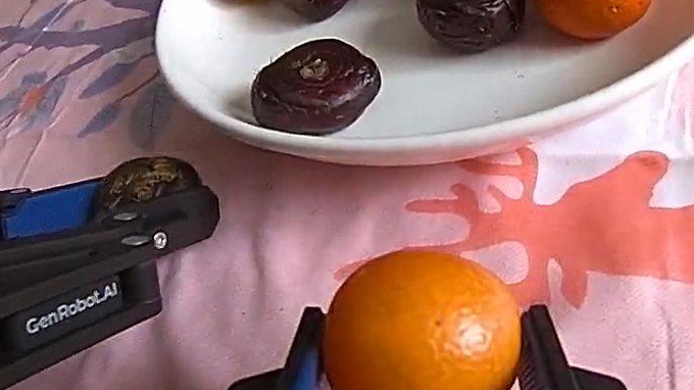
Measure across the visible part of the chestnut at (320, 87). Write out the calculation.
Actual size ≈ 4.3 cm
Edges: (252, 87), (380, 87)
Size in pixels = 380 - 252 = 128 px
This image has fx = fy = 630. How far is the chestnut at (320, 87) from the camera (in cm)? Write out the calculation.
Distance = focal length · actual size / size in pixels = 630 · 4.3 / 128 = 21.2 cm
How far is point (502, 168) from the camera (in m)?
0.203
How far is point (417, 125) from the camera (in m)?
0.215
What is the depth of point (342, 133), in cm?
21.7
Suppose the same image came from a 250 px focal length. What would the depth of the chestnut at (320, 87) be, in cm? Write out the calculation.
Distance = focal length · actual size / size in pixels = 250 · 4.3 / 128 = 8.4 cm
